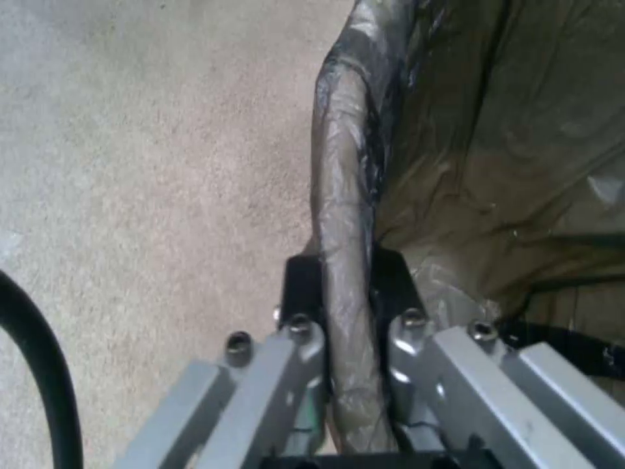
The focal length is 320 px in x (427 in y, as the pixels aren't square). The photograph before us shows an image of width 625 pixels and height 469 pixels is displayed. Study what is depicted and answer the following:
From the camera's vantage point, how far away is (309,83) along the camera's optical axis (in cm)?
45.9

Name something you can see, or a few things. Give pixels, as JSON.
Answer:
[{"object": "dark brown-black bag liner", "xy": [495, 124]}]

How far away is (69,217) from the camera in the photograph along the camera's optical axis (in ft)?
1.251

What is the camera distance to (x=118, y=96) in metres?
0.441

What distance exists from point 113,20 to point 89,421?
43.0 cm

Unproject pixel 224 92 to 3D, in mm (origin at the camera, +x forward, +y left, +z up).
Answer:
(450, 125, 154)

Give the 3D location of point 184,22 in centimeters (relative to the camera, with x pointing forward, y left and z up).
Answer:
(48.9, 19.9, 25.0)

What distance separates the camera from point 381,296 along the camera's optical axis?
0.362 feet

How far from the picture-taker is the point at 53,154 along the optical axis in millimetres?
406

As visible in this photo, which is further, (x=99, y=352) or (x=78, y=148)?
(x=78, y=148)

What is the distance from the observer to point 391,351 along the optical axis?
97mm

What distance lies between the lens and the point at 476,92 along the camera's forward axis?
21.5 cm

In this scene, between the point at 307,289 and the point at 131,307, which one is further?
the point at 131,307

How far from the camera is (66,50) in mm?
457

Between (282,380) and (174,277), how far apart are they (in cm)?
32.2

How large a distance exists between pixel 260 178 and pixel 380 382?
1.112 feet

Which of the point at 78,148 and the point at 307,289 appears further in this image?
the point at 78,148
